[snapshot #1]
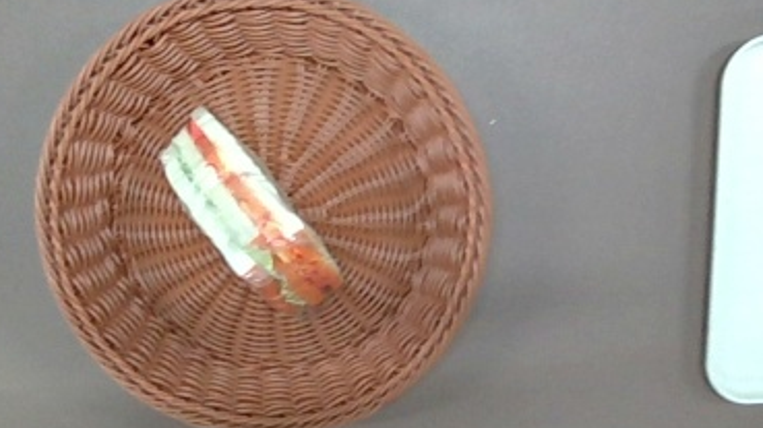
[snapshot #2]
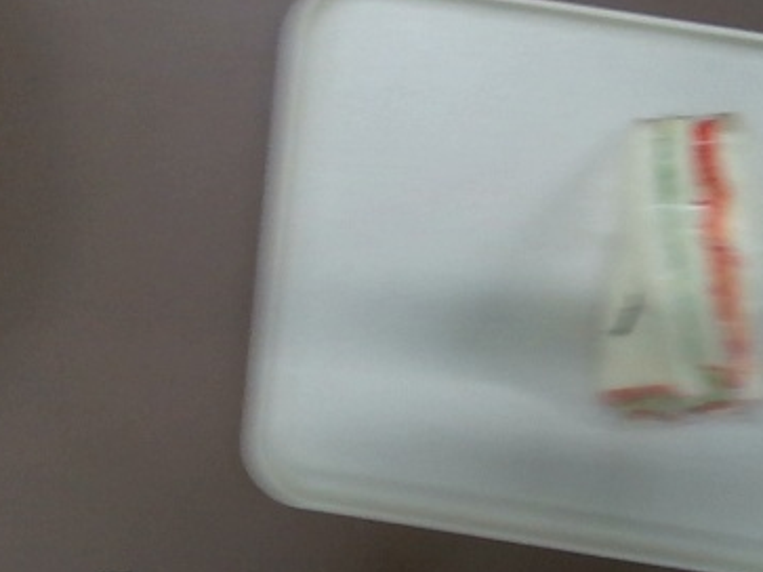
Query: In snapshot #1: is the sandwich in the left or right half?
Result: Left
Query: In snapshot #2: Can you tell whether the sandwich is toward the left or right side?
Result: Right
